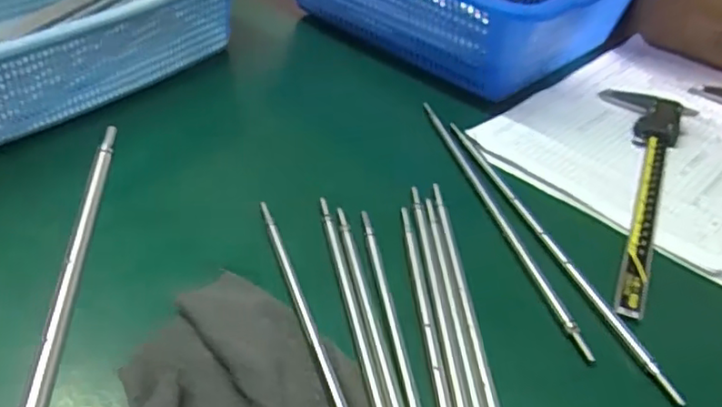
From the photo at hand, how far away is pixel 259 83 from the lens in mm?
650

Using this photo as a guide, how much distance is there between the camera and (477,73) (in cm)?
55.4

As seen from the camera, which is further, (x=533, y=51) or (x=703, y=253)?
(x=533, y=51)

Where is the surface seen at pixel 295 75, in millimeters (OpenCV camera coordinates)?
(-68, -135, 650)

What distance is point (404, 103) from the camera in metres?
0.583

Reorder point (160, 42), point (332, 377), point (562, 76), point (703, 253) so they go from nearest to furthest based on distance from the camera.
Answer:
1. point (332, 377)
2. point (703, 253)
3. point (160, 42)
4. point (562, 76)

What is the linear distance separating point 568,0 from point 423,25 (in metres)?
0.127

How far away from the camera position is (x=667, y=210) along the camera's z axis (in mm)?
449

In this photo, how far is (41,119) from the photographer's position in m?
0.479

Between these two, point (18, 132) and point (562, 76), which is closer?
point (18, 132)

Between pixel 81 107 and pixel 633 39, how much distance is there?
54.2cm

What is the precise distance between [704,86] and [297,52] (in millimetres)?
400

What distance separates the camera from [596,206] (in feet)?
1.497

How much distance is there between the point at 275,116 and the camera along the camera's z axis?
0.649 metres

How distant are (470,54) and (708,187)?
8.55 inches

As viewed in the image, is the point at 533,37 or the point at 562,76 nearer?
the point at 533,37

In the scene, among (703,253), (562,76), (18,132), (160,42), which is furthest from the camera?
(562,76)

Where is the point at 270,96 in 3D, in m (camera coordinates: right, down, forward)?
(-0.095, -0.113, 0.649)

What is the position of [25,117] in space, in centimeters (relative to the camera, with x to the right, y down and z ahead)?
(-25.5, -6.5, 46.8)

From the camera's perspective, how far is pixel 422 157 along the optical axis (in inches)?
22.96

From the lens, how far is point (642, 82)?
59.1 cm

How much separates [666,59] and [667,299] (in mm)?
326

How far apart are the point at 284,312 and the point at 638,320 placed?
0.214 metres
